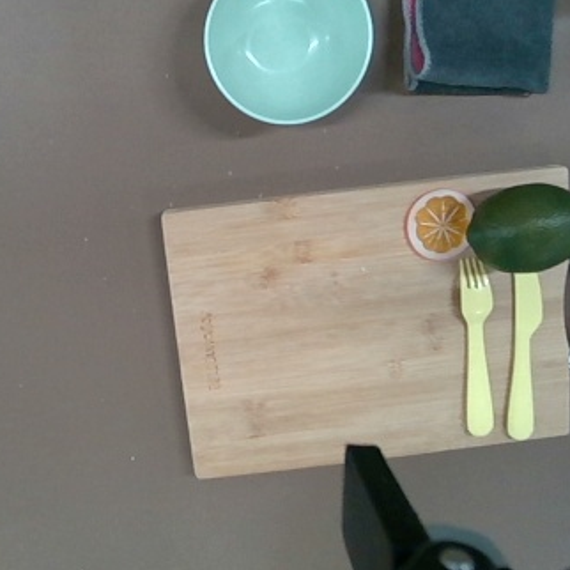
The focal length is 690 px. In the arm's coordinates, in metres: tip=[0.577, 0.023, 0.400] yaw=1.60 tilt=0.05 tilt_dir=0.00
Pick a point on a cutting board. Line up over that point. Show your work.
Cutting board: pixel (321, 333)
Spot straight below the gripper: (176, 204)
Error right in the picture ≈ 0.119 m
Error up in the picture ≈ -0.108 m
Picture right, in the arm's axes = (cos(yaw), sin(yaw)) = (cos(1.60), sin(1.60)) = (-0.029, 1.000)
Picture up, in the arm's axes = (-sin(yaw), cos(yaw)) = (-1.000, -0.029)
Move = error right × picture right + error up × picture up = 0.119 × (-0.029, 1.000) + (-0.108) × (-1.000, -0.029) = (0.105, 0.122) m
Target = tip + move = (0.577, 0.023) + (0.105, 0.122) = (0.682, 0.145) m
Length of the move = √(0.105² + 0.122²) = 0.161 m
Lined up before moving (within 0.02 m)? 0.161 ≥ 0.02, so no
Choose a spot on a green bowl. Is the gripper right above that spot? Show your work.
Green bowl: pixel (289, 30)
Spot straight below the gripper: (176, 204)
Error right in the picture ≈ 0.088 m
Error up in the picture ≈ 0.135 m
Picture right, in the arm's axes = (cos(yaw), sin(yaw)) = (cos(1.60), sin(1.60)) = (-0.029, 1.000)
Picture up, in the arm's axes = (-sin(yaw), cos(yaw)) = (-1.000, -0.029)
Move = error right × picture right + error up × picture up = 0.088 × (-0.029, 1.000) + 0.135 × (-1.000, -0.029) = (-0.138, 0.084) m
Target = tip + move = (0.577, 0.023) + (-0.138, 0.084) = (0.439, 0.107) m
Length of the move = √((-0.138)² + 0.084²) = 0.162 m
Lined up (within 0.02 m)? 0.162 ≥ 0.02, so no
